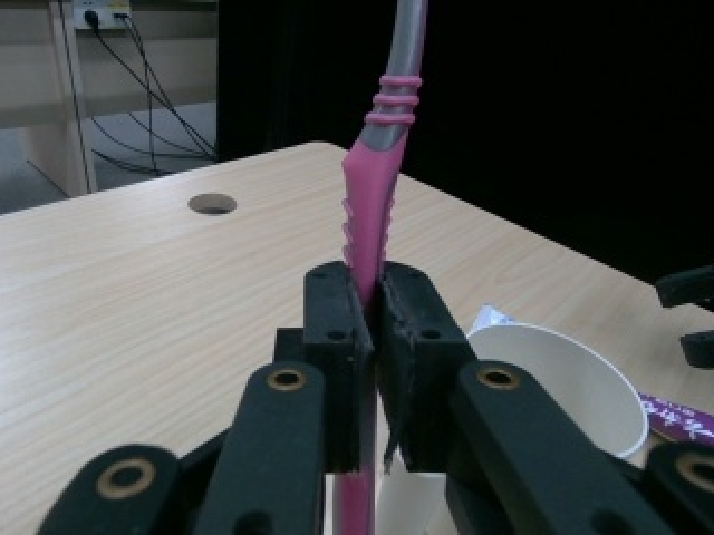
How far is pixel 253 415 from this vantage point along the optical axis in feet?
0.203

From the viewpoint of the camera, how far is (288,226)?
1.584 feet

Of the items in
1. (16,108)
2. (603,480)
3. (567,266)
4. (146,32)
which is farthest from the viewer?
(146,32)

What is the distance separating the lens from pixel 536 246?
1.739ft

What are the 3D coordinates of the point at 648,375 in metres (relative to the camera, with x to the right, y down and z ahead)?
(0.217, 0.081, 0.376)

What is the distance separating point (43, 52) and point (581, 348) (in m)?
1.624

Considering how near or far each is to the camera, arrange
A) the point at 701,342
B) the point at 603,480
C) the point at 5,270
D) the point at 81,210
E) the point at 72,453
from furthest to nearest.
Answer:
the point at 81,210 > the point at 5,270 > the point at 701,342 > the point at 72,453 > the point at 603,480

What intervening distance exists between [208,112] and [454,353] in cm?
209.6

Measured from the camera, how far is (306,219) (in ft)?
1.643

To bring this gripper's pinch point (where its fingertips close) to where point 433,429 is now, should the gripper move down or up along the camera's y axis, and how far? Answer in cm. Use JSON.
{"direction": "down", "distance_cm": 1.9}

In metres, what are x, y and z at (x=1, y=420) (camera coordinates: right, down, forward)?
(-0.194, 0.083, 0.249)

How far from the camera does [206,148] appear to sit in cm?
198.1

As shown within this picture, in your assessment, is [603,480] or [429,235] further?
[429,235]

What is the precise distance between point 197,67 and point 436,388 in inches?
73.30

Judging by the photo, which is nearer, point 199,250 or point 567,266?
point 199,250

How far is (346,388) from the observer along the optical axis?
77 millimetres

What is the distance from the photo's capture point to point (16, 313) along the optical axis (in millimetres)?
318

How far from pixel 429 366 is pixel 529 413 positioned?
17 millimetres

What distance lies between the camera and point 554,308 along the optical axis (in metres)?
0.433

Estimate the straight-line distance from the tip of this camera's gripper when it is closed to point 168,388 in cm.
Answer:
22.0

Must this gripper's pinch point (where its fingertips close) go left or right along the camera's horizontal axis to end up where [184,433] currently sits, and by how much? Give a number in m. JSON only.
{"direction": "left", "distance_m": 0.099}

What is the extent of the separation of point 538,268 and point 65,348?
0.416 m

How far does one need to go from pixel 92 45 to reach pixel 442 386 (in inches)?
67.04

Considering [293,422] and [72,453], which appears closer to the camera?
[293,422]

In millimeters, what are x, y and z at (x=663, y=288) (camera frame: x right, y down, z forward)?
(236, 16, 389)

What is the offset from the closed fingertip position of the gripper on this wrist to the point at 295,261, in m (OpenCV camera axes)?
(-0.057, -0.012, 0.316)

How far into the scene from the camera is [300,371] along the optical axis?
72mm
